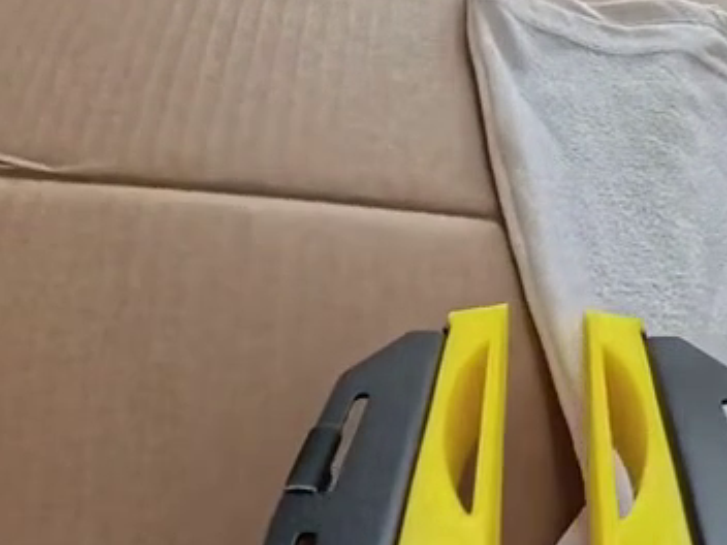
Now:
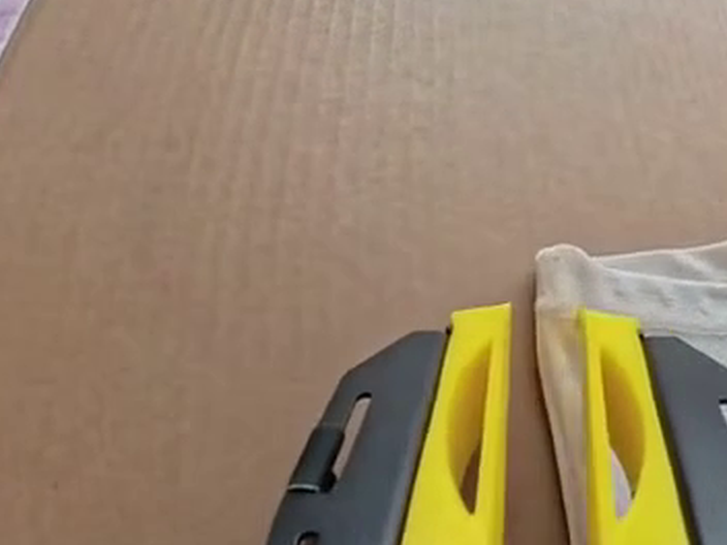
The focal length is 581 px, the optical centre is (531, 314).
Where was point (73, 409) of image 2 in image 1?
[101, 13]
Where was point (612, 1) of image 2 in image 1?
out of view
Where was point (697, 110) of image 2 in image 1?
out of view
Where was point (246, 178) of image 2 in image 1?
out of view
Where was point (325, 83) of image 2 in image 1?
out of view
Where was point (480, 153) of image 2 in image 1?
out of view
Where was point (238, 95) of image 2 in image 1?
out of view
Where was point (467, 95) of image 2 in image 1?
out of view
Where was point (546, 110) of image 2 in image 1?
out of view
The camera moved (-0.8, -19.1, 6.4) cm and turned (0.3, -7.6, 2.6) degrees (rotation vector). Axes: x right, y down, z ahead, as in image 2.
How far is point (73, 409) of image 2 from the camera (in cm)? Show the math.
In image 1: (101, 13)
Lens distortion: too large to triangulate
Depth by eye ≈ 20.2 cm
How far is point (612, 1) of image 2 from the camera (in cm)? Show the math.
In image 1: out of view, so can't triangulate
Depth by eye ≈ 38.2 cm
